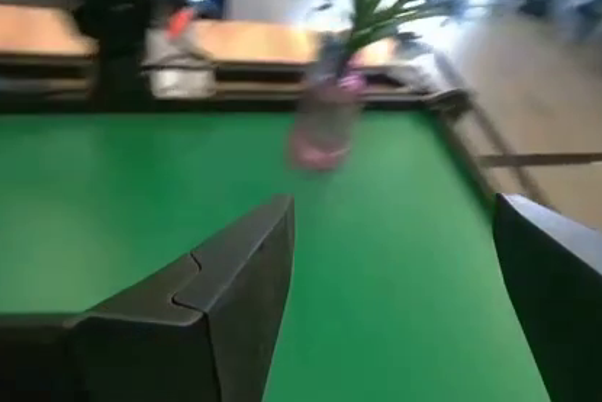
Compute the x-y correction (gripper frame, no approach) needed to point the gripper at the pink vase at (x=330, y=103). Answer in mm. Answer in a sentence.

To line the gripper up with the pink vase at (x=330, y=103) in its own frame, it should move 42 mm to the left and 73 mm down.

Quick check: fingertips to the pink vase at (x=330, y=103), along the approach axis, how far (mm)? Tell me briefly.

Roughly 335 mm.

